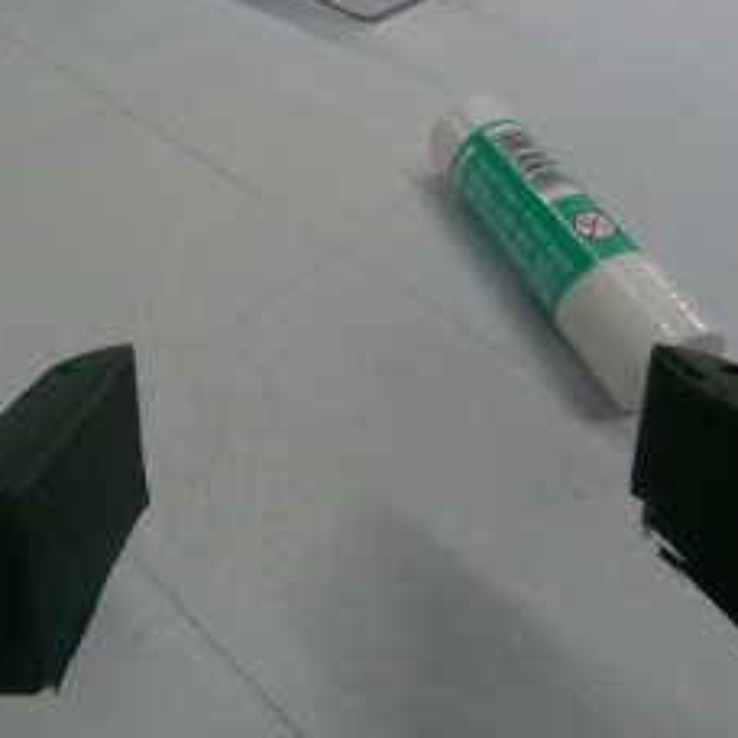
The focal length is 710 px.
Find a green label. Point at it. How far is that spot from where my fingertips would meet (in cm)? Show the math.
Where the fingertips would meet: pixel (381, 389), depth: about 11.2 cm
Green label: pixel (551, 231), depth: about 16.6 cm
Ahead = object depth - fingertip depth = 16.6 - 11.2 = 5.4 cm
Right of the fingertips: about 4.4 cm
Down from the fingertips: about -3.4 cm
Straight-line distance = sqrt(ahead^2 + right^2 + down^2) = sqrt(5.4^2 + 4.4^2 + (-3.4)^2) = 7.8 cm
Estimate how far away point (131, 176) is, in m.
0.21
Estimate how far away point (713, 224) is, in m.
0.20
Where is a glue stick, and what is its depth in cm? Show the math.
Location: (619, 309)
Edges: (524, 278), (605, 213)
Size in pixels = sqrt((605 - 524)^2 + (278 - 213)^2) = 104 px
True size: about 2.3 cm
Distance = focal length * true size / size in pixels = 710 * 2.3 / 104 = 15.7 cm
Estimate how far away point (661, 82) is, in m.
0.26
